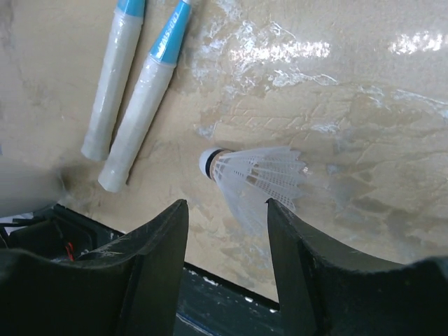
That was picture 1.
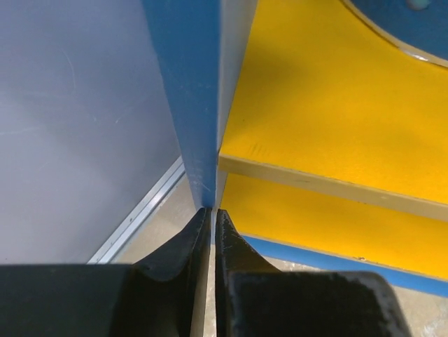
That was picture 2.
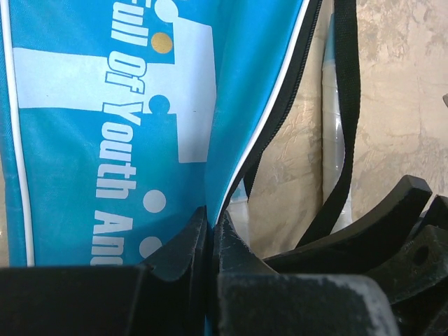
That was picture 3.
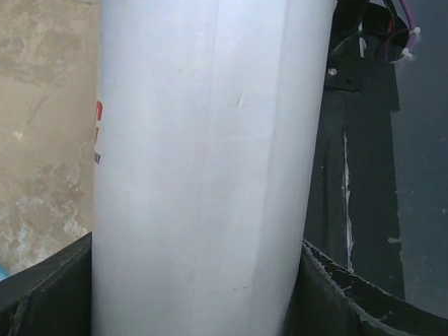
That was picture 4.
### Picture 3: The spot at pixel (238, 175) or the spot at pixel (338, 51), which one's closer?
The spot at pixel (238, 175).

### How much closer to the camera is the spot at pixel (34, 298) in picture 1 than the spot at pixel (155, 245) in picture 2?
29.2 cm.

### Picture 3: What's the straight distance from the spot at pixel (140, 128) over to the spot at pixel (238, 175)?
6.6 cm.

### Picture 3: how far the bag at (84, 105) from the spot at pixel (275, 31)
10.9 cm.

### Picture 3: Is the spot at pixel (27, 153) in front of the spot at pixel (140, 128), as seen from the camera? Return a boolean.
True

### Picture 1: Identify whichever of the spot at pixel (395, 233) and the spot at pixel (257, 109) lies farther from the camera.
The spot at pixel (257, 109).

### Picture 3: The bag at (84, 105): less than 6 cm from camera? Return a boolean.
False

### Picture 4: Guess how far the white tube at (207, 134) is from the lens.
8.6 cm.

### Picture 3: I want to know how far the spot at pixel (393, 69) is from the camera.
32.6 cm.

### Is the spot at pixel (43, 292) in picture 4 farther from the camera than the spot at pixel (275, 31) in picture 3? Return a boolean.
False

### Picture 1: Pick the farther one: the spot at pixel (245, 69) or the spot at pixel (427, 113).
The spot at pixel (245, 69).

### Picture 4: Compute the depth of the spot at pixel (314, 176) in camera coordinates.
37.9 cm.

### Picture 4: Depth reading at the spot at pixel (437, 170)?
39.6 cm.

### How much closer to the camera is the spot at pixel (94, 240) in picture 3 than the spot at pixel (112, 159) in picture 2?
11.6 cm.

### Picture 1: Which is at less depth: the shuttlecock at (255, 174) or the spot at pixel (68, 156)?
The shuttlecock at (255, 174).

